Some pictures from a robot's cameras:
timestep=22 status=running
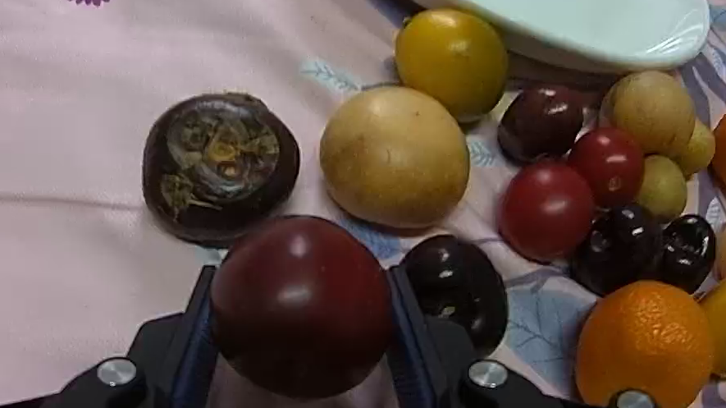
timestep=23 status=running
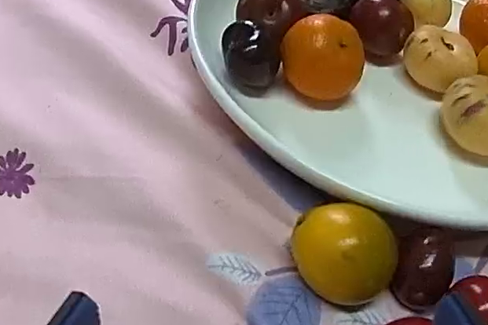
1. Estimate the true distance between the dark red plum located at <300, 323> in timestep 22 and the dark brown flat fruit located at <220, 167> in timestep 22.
5.7 cm
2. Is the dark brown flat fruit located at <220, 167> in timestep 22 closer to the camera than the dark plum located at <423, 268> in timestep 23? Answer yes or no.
Yes
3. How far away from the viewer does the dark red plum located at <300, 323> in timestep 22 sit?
9.0 cm
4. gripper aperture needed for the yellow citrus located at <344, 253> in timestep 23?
4.0 cm
